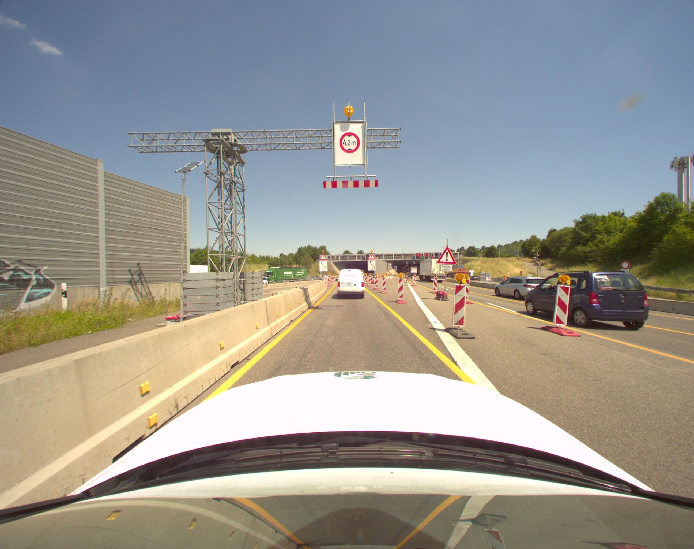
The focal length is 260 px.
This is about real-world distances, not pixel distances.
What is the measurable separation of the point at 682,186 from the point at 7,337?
95402 mm

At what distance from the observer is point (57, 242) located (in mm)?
9157

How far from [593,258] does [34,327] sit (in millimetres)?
71841

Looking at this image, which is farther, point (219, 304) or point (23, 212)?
point (23, 212)

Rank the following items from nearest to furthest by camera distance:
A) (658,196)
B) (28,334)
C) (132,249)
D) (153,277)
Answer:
(28,334)
(132,249)
(153,277)
(658,196)

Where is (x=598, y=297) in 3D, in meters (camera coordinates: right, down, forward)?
(6.79, 0.68, 7.15)

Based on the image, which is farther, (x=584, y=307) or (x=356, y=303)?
(x=356, y=303)

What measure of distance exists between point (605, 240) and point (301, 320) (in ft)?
220

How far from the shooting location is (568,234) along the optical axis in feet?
230

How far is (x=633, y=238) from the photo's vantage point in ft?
133

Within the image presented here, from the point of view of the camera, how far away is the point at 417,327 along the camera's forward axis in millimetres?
7242

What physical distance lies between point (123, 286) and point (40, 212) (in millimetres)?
3638

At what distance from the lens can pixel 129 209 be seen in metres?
11.5

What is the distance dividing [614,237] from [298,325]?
69.5m

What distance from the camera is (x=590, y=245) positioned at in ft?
179

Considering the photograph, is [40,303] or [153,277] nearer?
[40,303]

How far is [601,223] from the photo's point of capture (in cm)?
5536

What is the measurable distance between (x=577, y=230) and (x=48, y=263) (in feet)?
270

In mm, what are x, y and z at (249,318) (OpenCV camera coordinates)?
(-2043, 900, 5204)

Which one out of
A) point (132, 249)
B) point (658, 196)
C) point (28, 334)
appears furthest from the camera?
point (658, 196)

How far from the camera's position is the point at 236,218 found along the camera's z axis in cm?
978

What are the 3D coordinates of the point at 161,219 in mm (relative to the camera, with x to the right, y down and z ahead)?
(-9472, -2610, 12927)

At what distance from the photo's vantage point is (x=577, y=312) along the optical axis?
787cm
